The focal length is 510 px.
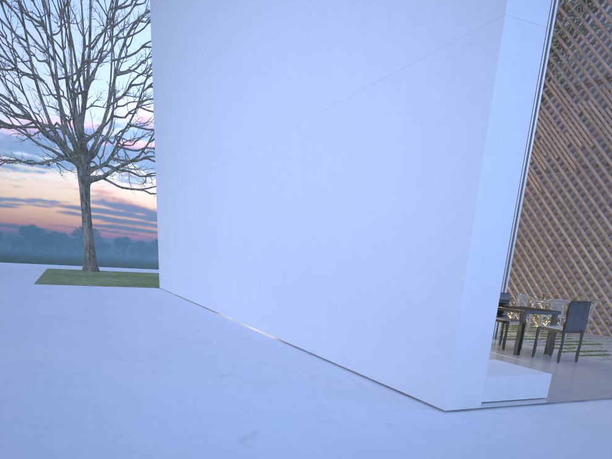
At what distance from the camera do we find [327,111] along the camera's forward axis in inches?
131

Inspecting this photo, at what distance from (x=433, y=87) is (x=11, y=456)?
6.83ft

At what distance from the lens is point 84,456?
1.35m

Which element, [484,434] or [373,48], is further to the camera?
[373,48]

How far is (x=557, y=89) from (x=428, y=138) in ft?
15.7

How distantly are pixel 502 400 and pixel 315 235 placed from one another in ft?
5.09

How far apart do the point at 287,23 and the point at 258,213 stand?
3.89 feet

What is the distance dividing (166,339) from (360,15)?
215 cm

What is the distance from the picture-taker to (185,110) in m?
6.93

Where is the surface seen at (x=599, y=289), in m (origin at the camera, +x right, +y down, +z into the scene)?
(3.09, 0.60, 5.57)

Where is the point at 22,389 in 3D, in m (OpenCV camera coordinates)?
(-1.18, 0.62, 2.04)

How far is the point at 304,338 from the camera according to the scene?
11.1 feet

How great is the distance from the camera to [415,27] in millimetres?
2610

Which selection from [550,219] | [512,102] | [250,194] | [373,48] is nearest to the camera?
[512,102]

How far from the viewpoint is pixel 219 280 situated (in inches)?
213

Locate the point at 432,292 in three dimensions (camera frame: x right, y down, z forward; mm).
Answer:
(535, 251, 2239)

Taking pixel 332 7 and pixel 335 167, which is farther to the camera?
pixel 332 7

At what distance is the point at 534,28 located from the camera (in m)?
2.17

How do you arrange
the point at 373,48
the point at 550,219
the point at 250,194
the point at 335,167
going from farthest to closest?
the point at 550,219 > the point at 250,194 > the point at 335,167 > the point at 373,48

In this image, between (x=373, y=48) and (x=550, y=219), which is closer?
(x=373, y=48)

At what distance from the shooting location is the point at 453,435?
1734 millimetres

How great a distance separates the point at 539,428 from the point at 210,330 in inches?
111

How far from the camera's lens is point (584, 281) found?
5.73m
